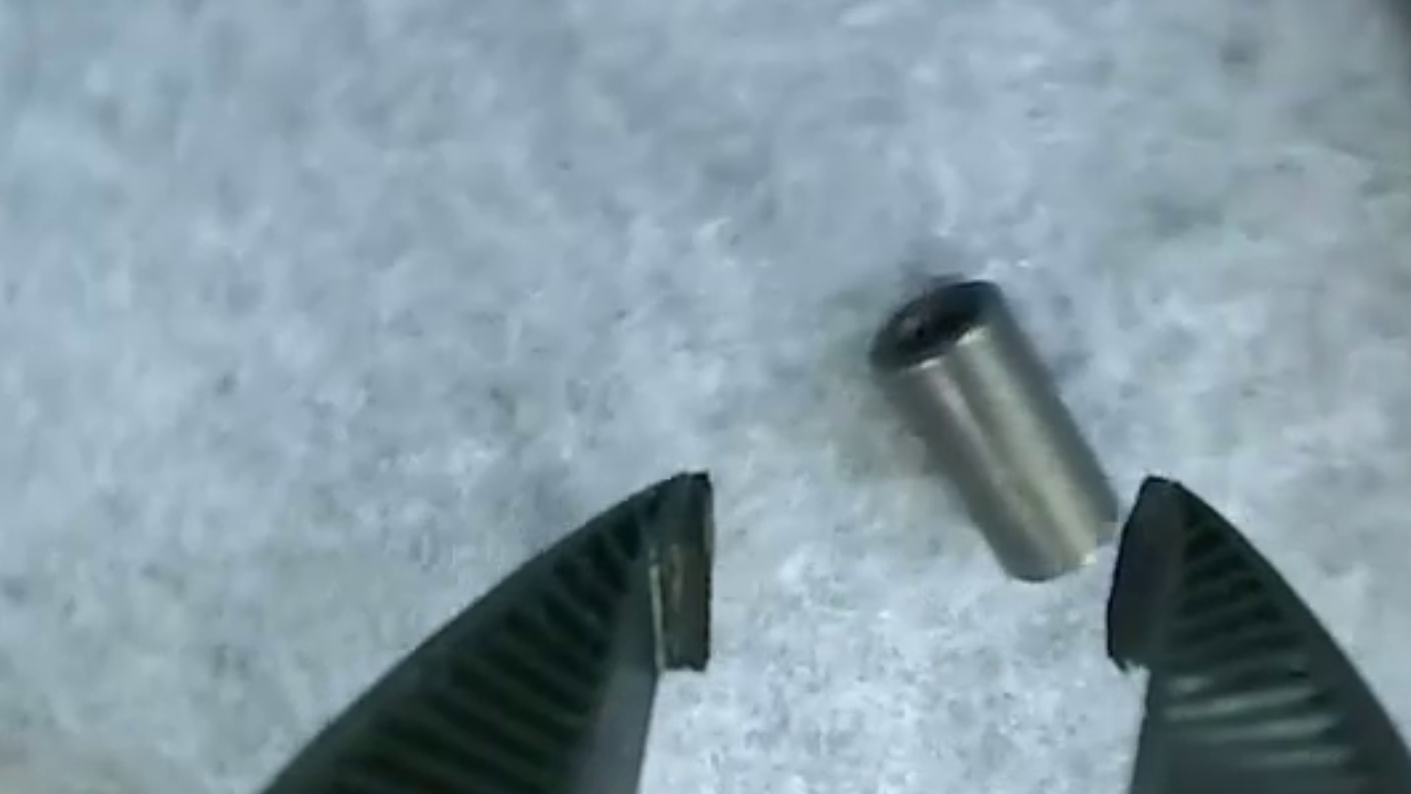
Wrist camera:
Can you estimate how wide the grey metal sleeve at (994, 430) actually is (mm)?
Around 17 mm, I'd say.
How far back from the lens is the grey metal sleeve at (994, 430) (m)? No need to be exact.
Looks like 0.15 m.
